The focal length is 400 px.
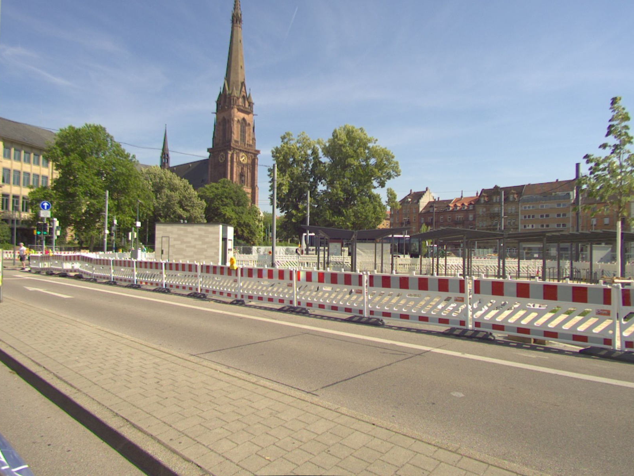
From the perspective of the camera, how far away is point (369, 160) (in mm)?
61584

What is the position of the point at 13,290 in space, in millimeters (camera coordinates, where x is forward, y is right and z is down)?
(13509, -10679, 1785)

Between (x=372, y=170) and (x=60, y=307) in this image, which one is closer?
(x=60, y=307)

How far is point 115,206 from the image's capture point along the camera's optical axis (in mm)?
65578

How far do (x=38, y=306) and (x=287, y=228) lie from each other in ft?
181

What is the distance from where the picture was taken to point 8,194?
66723 mm

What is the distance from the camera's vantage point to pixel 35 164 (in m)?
71.7

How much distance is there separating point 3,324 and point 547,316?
457 inches

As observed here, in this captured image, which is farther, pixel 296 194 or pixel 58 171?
pixel 58 171

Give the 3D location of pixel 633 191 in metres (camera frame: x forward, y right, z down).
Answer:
(10.93, 8.47, -1.21)

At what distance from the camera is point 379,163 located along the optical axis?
58525 mm

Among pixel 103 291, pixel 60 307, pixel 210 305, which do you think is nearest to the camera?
pixel 60 307

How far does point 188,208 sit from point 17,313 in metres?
67.6

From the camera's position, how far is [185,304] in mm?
11091

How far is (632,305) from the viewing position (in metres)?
6.06

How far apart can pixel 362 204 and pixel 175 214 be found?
33.8 metres

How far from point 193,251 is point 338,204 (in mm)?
41634

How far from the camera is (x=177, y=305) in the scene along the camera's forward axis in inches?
423

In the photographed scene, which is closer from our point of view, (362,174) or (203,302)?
(203,302)

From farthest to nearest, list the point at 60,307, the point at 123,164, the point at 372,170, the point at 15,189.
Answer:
1. the point at 15,189
2. the point at 123,164
3. the point at 372,170
4. the point at 60,307

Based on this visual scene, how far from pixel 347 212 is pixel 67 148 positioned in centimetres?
4787

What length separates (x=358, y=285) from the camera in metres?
8.80

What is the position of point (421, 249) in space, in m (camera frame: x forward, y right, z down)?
(24.74, 6.42, 0.67)
